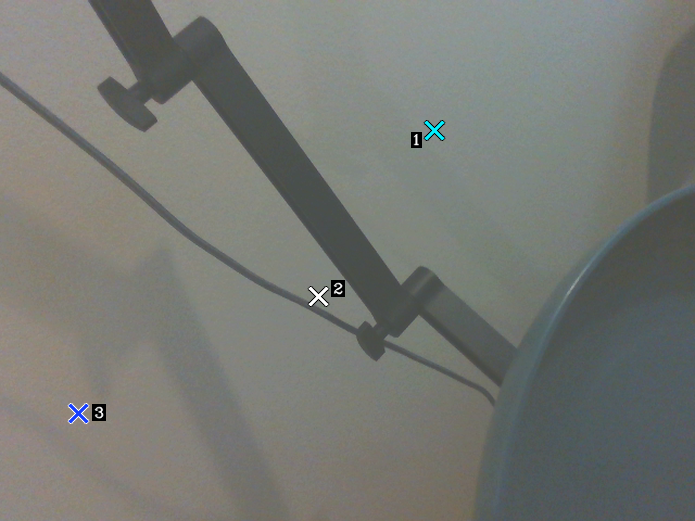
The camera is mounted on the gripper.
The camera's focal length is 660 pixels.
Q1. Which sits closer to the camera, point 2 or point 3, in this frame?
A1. Between point 2 and point 3, the lens is nearest to point 3.

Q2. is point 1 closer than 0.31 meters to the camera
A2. No.

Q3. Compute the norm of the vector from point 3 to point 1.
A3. Going straight from point 3 to point 1 covers 0.409 meters.

